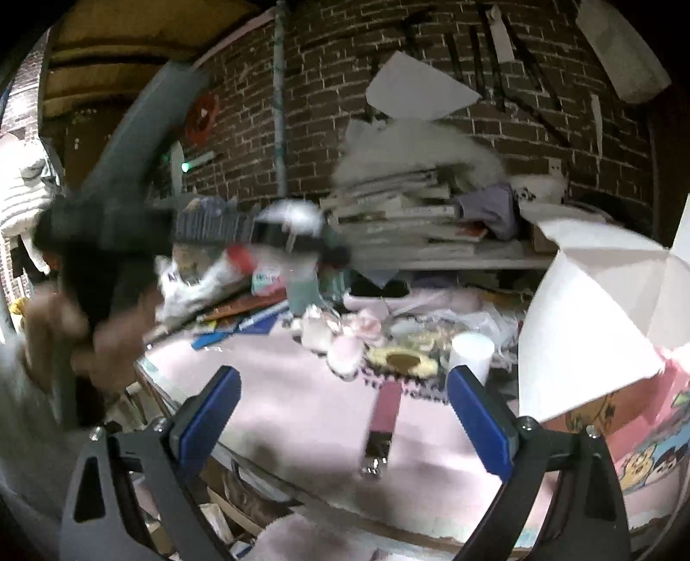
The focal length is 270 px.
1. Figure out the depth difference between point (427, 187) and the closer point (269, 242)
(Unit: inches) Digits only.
12.6
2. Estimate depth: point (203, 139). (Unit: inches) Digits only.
40.3
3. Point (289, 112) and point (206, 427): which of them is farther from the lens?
point (289, 112)
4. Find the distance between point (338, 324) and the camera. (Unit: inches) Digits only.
12.0
